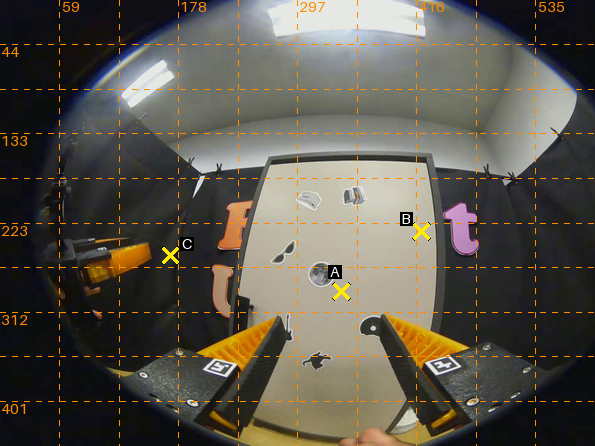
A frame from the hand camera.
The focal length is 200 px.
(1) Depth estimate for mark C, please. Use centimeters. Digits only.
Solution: 102
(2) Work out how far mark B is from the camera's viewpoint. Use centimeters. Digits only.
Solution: 37
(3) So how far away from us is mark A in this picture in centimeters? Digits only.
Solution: 38
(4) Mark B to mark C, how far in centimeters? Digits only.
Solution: 124
